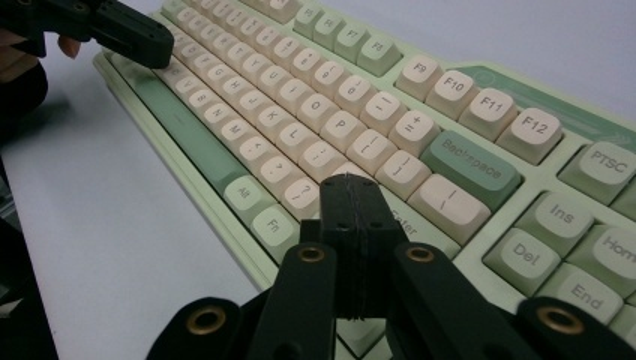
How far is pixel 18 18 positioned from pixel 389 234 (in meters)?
0.228

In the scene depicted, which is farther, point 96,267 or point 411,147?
point 96,267

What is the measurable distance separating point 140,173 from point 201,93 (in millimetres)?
68

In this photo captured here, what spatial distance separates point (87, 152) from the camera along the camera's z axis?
0.759 feet

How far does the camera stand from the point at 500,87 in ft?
0.496

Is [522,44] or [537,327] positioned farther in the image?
[522,44]

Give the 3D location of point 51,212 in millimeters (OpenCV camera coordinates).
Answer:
(-170, 21, 207)

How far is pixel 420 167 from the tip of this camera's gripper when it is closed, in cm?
4.3

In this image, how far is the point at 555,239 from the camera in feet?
0.363

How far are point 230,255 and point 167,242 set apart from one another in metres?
0.040

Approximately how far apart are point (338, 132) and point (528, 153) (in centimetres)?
8.0

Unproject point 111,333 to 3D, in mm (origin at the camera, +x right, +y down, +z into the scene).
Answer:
(-100, 75, 157)

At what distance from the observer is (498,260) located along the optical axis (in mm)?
114

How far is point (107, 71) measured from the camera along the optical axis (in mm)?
240

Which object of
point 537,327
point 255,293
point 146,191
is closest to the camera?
point 537,327

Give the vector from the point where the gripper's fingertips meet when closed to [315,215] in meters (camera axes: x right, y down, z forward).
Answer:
(-0.010, 0.008, 0.024)

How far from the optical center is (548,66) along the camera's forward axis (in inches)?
7.50

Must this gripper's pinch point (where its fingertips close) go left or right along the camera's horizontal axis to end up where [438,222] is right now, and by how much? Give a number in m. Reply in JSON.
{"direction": "right", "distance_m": 0.038}

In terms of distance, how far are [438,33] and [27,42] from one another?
0.258m

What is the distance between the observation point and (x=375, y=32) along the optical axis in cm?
18.1

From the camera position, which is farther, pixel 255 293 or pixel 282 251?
pixel 255 293

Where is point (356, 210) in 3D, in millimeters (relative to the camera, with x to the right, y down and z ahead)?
(9, 7, 77)

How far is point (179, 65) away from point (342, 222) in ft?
0.630

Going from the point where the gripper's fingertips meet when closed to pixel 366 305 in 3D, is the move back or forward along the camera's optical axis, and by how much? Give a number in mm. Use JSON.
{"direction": "back", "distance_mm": 37}

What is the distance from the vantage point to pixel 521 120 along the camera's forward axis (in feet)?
0.430

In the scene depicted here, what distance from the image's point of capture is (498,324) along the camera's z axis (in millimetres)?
48

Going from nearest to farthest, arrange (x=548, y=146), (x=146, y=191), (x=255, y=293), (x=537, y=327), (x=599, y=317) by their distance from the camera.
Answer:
(x=537, y=327)
(x=599, y=317)
(x=548, y=146)
(x=255, y=293)
(x=146, y=191)
